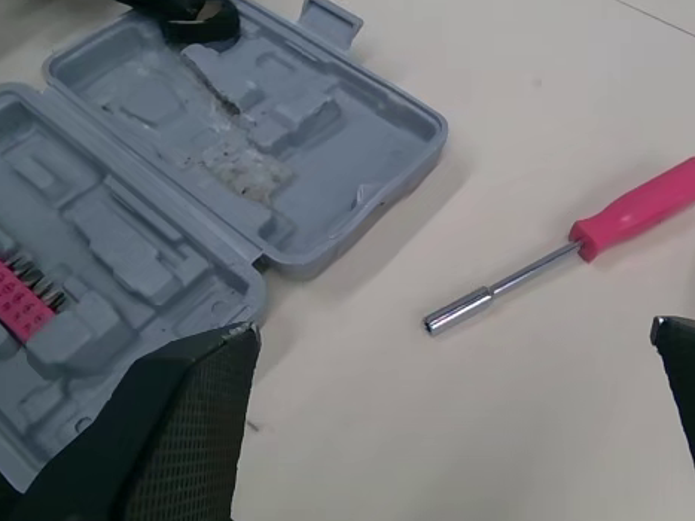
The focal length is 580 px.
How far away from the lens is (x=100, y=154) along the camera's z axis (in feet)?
1.047

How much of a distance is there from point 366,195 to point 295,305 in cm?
6.7

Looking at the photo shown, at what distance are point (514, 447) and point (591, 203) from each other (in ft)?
0.490

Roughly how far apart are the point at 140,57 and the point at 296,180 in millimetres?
144

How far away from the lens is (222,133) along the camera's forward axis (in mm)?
338

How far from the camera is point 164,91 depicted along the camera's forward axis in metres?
0.359

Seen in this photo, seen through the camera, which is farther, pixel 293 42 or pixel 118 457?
pixel 293 42

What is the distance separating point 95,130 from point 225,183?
0.267ft

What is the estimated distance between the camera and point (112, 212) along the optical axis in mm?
302

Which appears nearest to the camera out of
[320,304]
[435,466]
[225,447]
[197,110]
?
[225,447]

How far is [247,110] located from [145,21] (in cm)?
10.0

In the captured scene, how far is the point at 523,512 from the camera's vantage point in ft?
0.764

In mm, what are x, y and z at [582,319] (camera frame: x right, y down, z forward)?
(117, 29, 280)

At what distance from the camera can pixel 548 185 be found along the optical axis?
32.5 cm

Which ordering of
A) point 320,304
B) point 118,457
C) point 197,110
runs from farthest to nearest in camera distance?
point 197,110 > point 320,304 > point 118,457

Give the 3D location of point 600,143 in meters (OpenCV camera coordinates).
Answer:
(0.153, -0.071, 0.343)

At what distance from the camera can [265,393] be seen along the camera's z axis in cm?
26.4

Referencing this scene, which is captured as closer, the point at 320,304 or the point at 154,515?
the point at 154,515

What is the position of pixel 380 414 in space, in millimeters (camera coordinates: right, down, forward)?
(15, 69, 257)

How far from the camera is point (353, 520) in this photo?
0.235 m

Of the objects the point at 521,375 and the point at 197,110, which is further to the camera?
the point at 197,110

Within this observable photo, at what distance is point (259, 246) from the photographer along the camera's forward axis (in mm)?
279

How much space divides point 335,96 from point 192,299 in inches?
6.08
